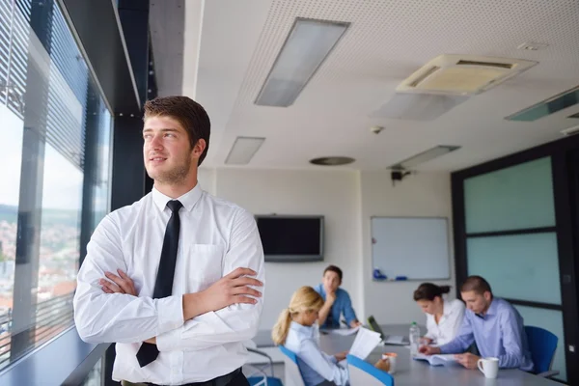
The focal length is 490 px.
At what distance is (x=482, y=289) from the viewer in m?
3.77

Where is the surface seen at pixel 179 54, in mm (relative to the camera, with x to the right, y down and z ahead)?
(-750, -940, 3332)

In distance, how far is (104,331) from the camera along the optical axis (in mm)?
1342

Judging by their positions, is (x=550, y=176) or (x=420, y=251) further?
(x=420, y=251)

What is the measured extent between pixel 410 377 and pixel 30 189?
254 centimetres

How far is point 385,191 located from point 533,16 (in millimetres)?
5008

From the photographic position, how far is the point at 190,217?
1595 mm

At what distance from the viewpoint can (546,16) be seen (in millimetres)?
2701

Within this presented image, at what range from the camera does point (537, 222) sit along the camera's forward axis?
6141mm

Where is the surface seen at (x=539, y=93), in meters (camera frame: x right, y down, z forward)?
(2.02, -0.81, 3.97)

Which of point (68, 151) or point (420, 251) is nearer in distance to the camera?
point (68, 151)

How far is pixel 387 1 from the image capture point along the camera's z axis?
2.56 metres

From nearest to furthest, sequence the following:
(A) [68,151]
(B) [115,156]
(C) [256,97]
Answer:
(A) [68,151]
(B) [115,156]
(C) [256,97]

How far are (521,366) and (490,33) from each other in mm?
2398

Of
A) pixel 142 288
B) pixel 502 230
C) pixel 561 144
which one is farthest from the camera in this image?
pixel 502 230

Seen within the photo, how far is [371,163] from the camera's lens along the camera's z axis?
7047 millimetres

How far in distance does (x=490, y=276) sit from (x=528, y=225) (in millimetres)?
1020

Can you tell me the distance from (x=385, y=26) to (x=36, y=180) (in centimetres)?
206

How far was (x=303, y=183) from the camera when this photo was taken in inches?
296

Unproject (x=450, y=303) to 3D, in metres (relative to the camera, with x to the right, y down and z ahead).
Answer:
(1.48, 1.02, 4.54)

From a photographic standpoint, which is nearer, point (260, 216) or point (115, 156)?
point (115, 156)

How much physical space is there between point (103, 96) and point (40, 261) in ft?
3.33

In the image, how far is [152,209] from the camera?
5.26 ft
